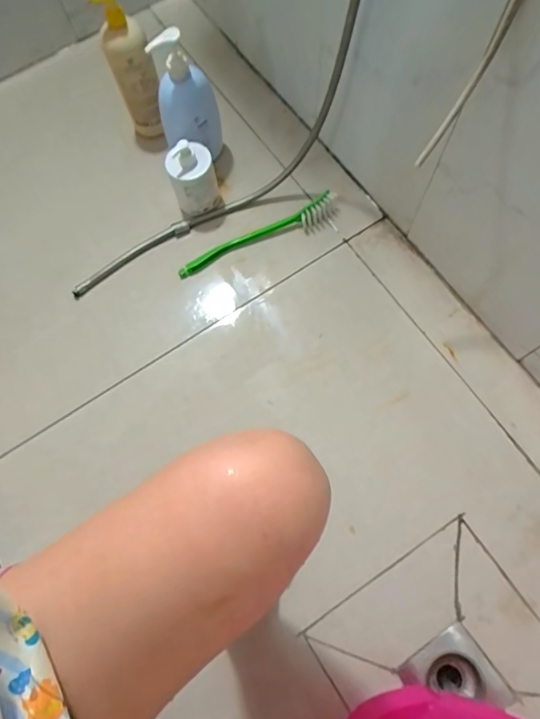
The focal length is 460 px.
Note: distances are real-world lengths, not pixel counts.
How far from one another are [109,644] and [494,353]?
2.442ft

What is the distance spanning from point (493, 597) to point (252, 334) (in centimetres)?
57.6

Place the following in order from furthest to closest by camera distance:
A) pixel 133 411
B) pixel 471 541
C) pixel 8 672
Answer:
pixel 133 411 → pixel 471 541 → pixel 8 672

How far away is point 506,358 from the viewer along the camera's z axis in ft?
2.655

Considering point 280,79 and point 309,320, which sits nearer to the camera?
point 309,320

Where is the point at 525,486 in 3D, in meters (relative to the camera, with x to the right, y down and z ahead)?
(0.418, 0.208, 0.759)

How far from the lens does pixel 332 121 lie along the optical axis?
2.919ft

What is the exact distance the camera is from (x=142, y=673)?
30.3cm

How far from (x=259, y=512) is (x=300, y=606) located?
0.512 m

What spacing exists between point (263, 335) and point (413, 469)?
347 millimetres

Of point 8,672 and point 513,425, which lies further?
point 513,425

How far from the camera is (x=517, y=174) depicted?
59.0 cm

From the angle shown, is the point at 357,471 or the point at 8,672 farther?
the point at 357,471

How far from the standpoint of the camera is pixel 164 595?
286mm

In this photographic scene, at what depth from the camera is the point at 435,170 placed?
71.6cm

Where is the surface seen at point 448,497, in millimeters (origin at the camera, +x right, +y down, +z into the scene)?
(289, 224, 752)

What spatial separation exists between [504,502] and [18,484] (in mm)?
828

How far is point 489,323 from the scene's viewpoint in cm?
81.9

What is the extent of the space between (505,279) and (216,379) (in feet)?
1.645

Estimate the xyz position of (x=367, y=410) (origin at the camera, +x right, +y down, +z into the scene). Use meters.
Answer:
(0.164, 0.086, 0.780)

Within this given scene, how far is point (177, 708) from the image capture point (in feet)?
2.093

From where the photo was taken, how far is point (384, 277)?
2.883ft

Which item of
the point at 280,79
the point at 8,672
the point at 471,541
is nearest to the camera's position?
the point at 8,672
